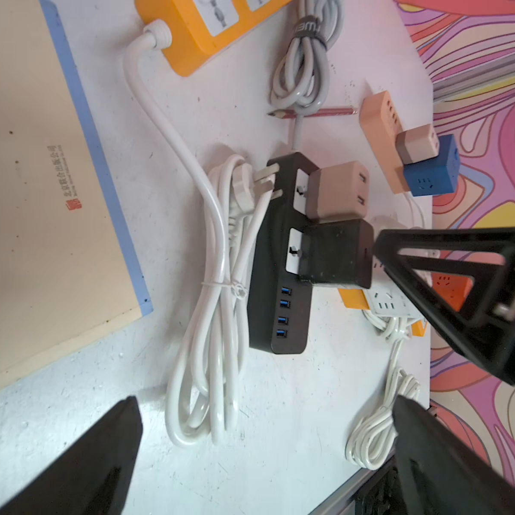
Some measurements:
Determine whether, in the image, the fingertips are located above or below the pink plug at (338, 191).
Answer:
below
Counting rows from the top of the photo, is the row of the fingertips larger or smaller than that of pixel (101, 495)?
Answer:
smaller
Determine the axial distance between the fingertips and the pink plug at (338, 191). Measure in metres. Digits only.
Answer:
0.168
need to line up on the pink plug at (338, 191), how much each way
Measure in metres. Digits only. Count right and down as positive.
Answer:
(0.061, -0.024)
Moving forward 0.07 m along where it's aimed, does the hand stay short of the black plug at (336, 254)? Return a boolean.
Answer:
true
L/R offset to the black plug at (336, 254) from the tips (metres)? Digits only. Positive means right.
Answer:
0.057
